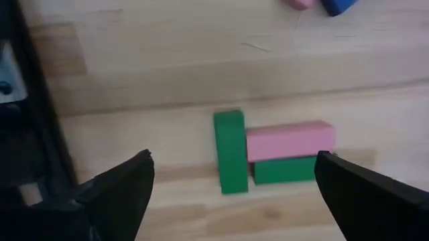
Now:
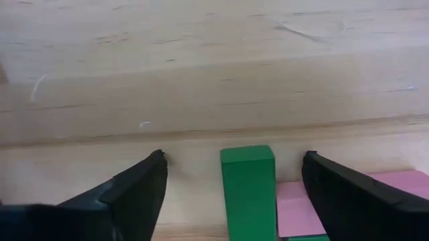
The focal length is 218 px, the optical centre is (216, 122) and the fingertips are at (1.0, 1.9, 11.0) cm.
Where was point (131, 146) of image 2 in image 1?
[160, 113]
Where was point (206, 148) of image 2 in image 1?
[204, 113]
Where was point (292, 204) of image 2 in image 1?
[256, 139]
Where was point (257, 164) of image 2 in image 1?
[234, 122]
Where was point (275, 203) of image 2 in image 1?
[245, 141]
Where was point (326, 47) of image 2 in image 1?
[269, 54]
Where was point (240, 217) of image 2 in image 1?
[226, 157]
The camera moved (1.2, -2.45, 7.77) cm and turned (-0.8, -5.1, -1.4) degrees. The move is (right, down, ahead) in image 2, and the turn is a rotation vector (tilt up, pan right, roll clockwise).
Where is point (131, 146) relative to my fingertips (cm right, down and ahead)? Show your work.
Same point in image 1: (160, 113)
Lens distortion: small
Corrected for the turn = (160, 113) rotated by (0.8, 5.1, 1.4) degrees = (181, 109)
Shift in x = 181 - 131 = 50 px
Pixels from centre = 181 - 216 = -35 px
Depth = (focal length × move right - pixels from centre × move ahead) / shift = (218 × 1.2 - (-35) × 7.77) / 50 = (261.6 - (-271.95)) / 50 = 533.55 / 50 = 10.7 cm
Right of the camera = (x - centre x) × depth / focal length = (131 - 216) × 10.7 / 218 = -4.2 cm
Down from the camera = (y - centre y) × depth / focal length = (146 - 122) × 10.7 / 218 = 1.2 cm
Offset = (right, down, depth) - fingertips = (-4.2, 1.2, 10.7) - (1.0, 1.9, 11.0) = (-5.2, -0.7, -0.3) cm
Between the fingers? no
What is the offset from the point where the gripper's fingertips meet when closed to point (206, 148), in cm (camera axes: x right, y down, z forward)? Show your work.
Same point in image 1: (204, 113)
Lens distortion: small
Corrected for the turn = (204, 113) rotated by (0.8, 5.1, 1.4) degrees = (224, 110)
Shift in y = 110 - 148 = -38 px
Pixels from centre = 110 - 122 = -12 px
Depth = (focal length × move down - pixels from centre × move ahead) / shift = (218 × (-2.45) - (-12) × 7.77) / (-38) = (-534.1 - (-93.24)) / (-38) = -440.86 / (-38) = 11.6 cm
Right of the camera = (x - centre x) × depth / focal length = (206 - 216) × 11.6 / 218 = -0.5 cm
Down from the camera = (y - centre y) × depth / focal length = (148 - 122) × 11.6 / 218 = 1.4 cm
Offset = (right, down, depth) - fingertips = (-0.5, 1.4, 11.6) - (1.0, 1.9, 11.0) = (-1.5, -0.5, 0.6) cm
Between the fingers? maybe
